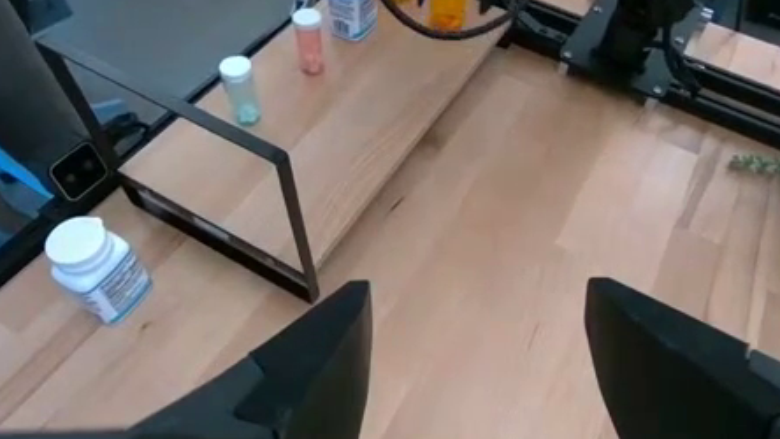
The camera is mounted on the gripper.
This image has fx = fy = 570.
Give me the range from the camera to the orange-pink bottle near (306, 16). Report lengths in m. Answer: Close to 0.529 m.
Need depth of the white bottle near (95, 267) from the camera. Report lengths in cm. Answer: Its depth is about 40.0 cm.
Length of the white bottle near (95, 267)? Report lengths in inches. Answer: around 3.4 in
